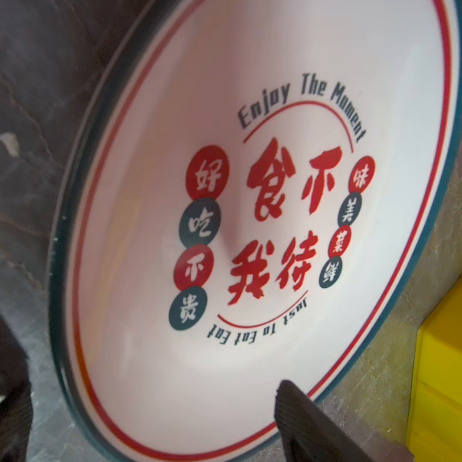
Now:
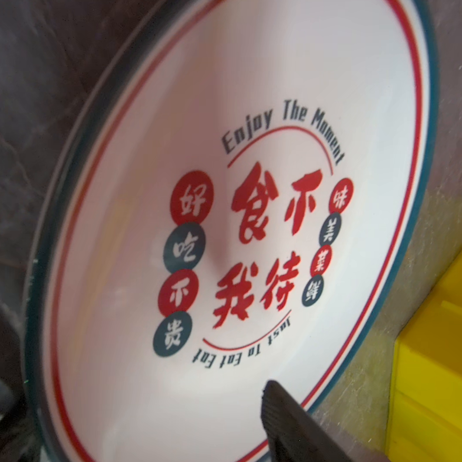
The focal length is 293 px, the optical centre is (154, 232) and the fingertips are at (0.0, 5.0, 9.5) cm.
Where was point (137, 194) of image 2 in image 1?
[152, 167]
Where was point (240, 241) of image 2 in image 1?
[256, 219]
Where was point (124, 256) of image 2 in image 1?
[141, 229]
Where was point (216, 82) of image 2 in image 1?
[231, 55]
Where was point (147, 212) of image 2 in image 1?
[162, 186]
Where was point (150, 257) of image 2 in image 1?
[166, 231]
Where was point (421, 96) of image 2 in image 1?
[450, 68]
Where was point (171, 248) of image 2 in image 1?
[186, 222]
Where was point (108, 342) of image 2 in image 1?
[125, 311]
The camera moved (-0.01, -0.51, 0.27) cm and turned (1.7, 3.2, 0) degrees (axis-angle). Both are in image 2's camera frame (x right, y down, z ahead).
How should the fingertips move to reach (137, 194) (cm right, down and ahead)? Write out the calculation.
Match in image 1: (152, 167)
Lens distortion: small, but non-square pixels can throw off triangulation
Estimated depth ≈ 8.4 cm
Right of the camera = (x - centre x) × depth / focal length = (137 - 154) × 8.4 / 293 = -0.5 cm
Down from the camera = (y - centre y) × depth / focal length = (194 - 232) × 8.4 / 293 = -1.1 cm
Offset = (right, down, depth) - fingertips = (-0.5, -1.1, 8.4) - (0.0, 5.0, 9.5) = (-0.5, -6.1, -1.1) cm
Between the fingers? no
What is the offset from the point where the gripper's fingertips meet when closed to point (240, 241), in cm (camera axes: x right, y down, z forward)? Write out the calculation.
Match in image 1: (256, 219)
Lens distortion: small
Corrected for the turn = (256, 219) rotated by (-1.7, -3.2, 0) degrees = (238, 228)
Disparity in y = 228 - 241 = -13 px
Pixels from centre = 228 - 232 = -4 px
Depth = (focal length × move down - pixels from centre × move ahead) / disparity = (293 × (-0.51) - (-4) × 0.27) / (-13) = (-149.43 - (-1.08)) / (-13) = -148.35 / (-13) = 11.4 cm
Right of the camera = (x - centre x) × depth / focal length = (240 - 154) × 11.4 / 293 = 3.3 cm
Down from the camera = (y - centre y) × depth / focal length = (241 - 232) × 11.4 / 293 = 0.4 cm
Offset = (right, down, depth) - fingertips = (3.3, 0.4, 11.4) - (0.0, 5.0, 9.5) = (3.3, -4.6, 1.9) cm
Between the fingers? no
